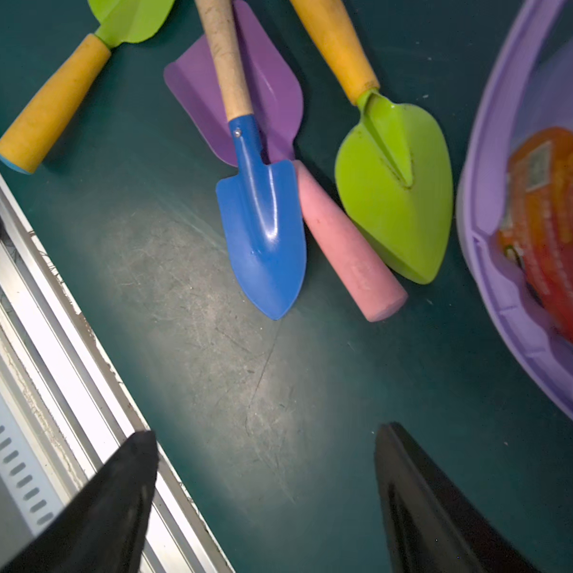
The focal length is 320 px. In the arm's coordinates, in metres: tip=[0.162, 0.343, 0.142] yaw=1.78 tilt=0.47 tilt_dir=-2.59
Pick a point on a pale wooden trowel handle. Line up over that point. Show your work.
Pale wooden trowel handle: at (229, 76)
Going straight down, the gripper lands at: (284, 343)
Offset right in the image ≈ -0.034 m
Offset up in the image ≈ 0.161 m
Image right, in the arm's axes = (cos(yaw), sin(yaw)) = (cos(1.78), sin(1.78)) = (-0.208, 0.978)
Image up, in the arm's axes = (-sin(yaw), cos(yaw)) = (-0.978, -0.208)
Move = offset right * image right + offset up * image up = -0.034 * (-0.208, 0.978) + 0.161 * (-0.978, -0.208) = (-0.150, -0.067) m
Target = tip + move = (0.162, 0.343) + (-0.150, -0.067) = (0.012, 0.276) m
Length of the move = sqrt((-0.150)^2 + (-0.067)^2) = 0.164 m
Lined up before the move (within 0.02 m)? 0.164 >= 0.02, so no
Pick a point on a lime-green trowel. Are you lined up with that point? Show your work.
Lime-green trowel: at (395, 187)
Going straight down, the gripper lands at: (284, 343)
Offset right in the image ≈ 0.066 m
Offset up in the image ≈ 0.094 m
Image right, in the arm's axes = (cos(yaw), sin(yaw)) = (cos(1.78), sin(1.78)) = (-0.208, 0.978)
Image up, in the arm's axes = (-sin(yaw), cos(yaw)) = (-0.978, -0.208)
Move = offset right * image right + offset up * image up = 0.066 * (-0.208, 0.978) + 0.094 * (-0.978, -0.208) = (-0.106, 0.045) m
Target = tip + move = (0.162, 0.343) + (-0.106, 0.045) = (0.056, 0.388) m
Length of the move = sqrt((-0.106)^2 + 0.045^2) = 0.115 m
Lined up (within 0.02 m)? 0.115 >= 0.02, so no
